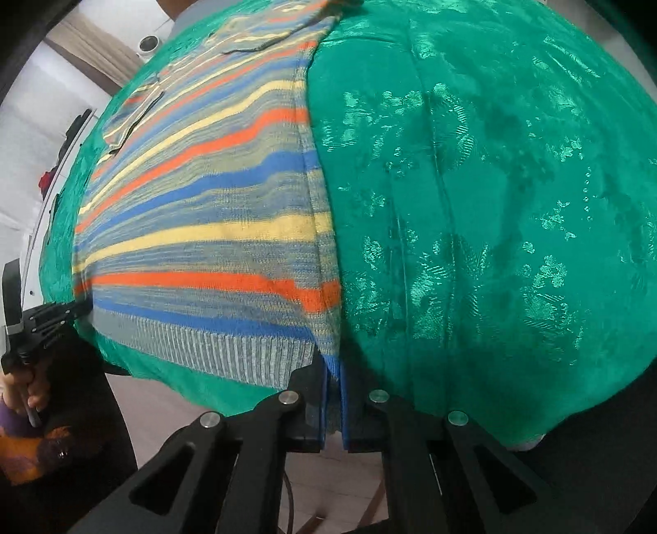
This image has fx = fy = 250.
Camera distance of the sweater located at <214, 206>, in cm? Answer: 12.3
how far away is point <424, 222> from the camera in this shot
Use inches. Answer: 3.9
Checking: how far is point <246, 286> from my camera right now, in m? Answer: 0.115
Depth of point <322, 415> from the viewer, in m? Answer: 0.071
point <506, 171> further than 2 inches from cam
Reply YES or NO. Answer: YES
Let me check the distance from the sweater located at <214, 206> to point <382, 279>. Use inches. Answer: 3.8
